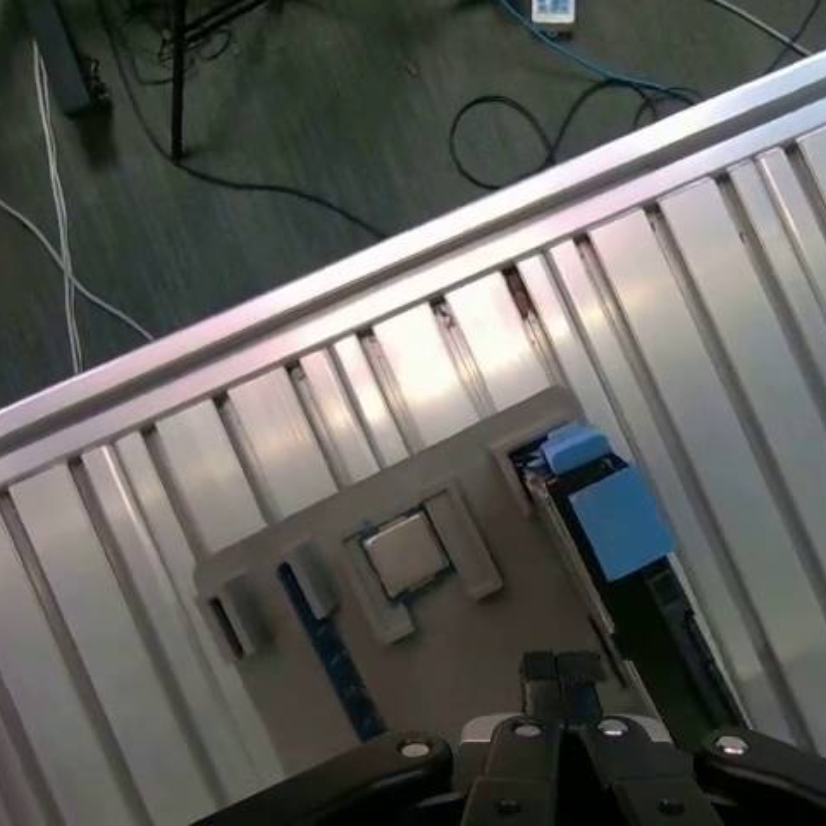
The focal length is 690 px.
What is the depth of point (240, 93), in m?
1.19
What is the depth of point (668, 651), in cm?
18.9
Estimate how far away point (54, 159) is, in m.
1.19
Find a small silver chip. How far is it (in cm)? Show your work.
Pixel: (405, 551)
Opposite edges: (390, 523), (421, 585)
Span in pixels = sqrt((421 - 390)^2 + (585 - 523)^2) = 69 px
Physical span: about 3.3 cm
Depth = focal length * physical span / span in pixels = 690 * 3.3 / 69 = 33.0 cm
